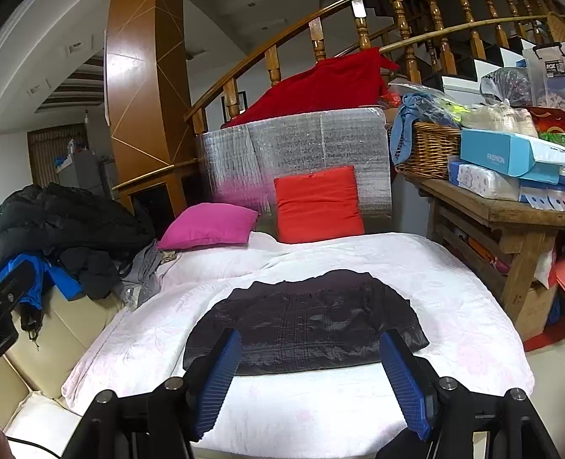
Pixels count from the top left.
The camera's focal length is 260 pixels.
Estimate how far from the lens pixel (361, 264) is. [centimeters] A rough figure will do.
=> 82 centimeters, roughly.
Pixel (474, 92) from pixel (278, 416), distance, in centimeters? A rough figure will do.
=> Looks like 163 centimeters.
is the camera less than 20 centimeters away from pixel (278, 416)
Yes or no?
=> no
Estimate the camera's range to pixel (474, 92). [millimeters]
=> Roughly 969 millimeters from the viewpoint.
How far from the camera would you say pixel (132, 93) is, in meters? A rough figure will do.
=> Approximately 1.03 meters.
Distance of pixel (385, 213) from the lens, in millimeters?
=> Close to 1250 millimeters.
